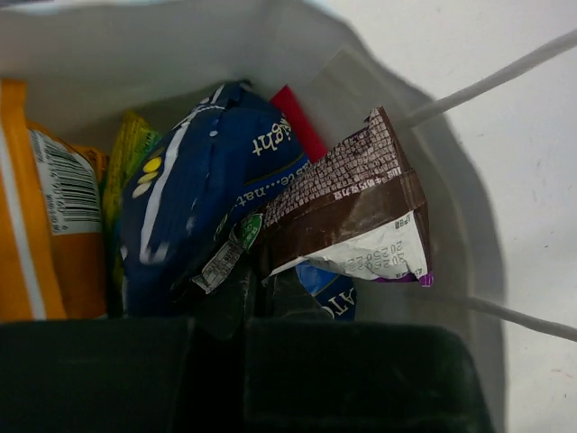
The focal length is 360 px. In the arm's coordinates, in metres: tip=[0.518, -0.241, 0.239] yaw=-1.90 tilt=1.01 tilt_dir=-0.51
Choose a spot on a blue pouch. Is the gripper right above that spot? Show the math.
Blue pouch: pixel (233, 153)
Where the gripper would land: (269, 259)
Gap right in the picture: about -0.018 m
Gap up in the picture: about 0.038 m
Picture right, in the arm's axes = (cos(yaw), sin(yaw)) = (cos(-1.90), sin(-1.90)) = (-0.323, -0.946)
Picture up, in the arm's axes = (-sin(yaw), cos(yaw)) = (0.946, -0.323)
Move = gap right * picture right + gap up * picture up = -0.018 * (-0.323, -0.946) + 0.038 * (0.946, -0.323) = (0.042, 0.005) m
Goal = tip + move = (0.518, -0.241) + (0.042, 0.005) = (0.560, -0.236) m
Length of the move = sqrt(0.042^2 + 0.005^2) = 0.042 m
Lined up (within 0.02 m)? 0.042 >= 0.02, so no
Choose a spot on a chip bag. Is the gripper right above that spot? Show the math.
Chip bag: pixel (50, 230)
Where the gripper would land: (269, 259)
Gap right in the picture: about -0.077 m
Gap up in the picture: about 0.010 m
Picture right, in the arm's axes = (cos(yaw), sin(yaw)) = (cos(-1.90), sin(-1.90)) = (-0.323, -0.946)
Picture up, in the arm's axes = (-sin(yaw), cos(yaw)) = (0.946, -0.323)
Move = gap right * picture right + gap up * picture up = -0.077 * (-0.323, -0.946) + 0.010 * (0.946, -0.323) = (0.034, 0.070) m
Goal = tip + move = (0.518, -0.241) + (0.034, 0.070) = (0.552, -0.171) m
Length of the move = sqrt(0.034^2 + 0.070^2) = 0.078 m
Lined up (within 0.02 m)? 0.078 >= 0.02, so no
